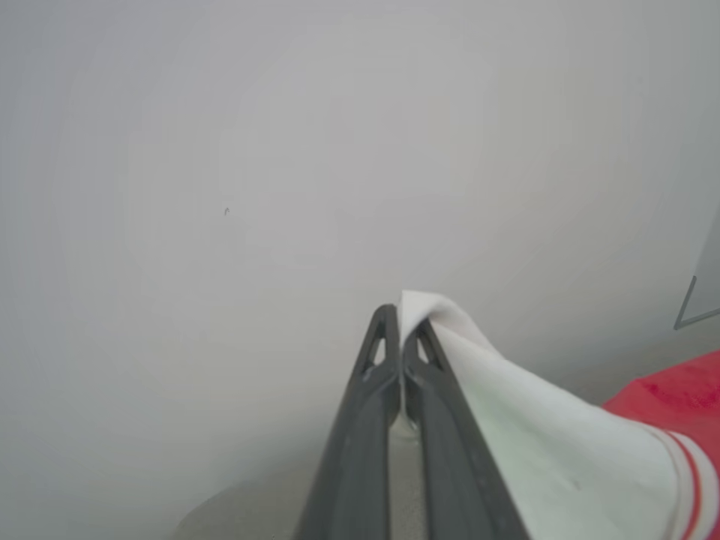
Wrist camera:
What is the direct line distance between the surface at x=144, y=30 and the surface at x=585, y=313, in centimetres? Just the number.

72.8

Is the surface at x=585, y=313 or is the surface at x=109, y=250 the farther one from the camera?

surface at x=585, y=313

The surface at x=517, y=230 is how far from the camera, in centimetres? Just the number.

50.4

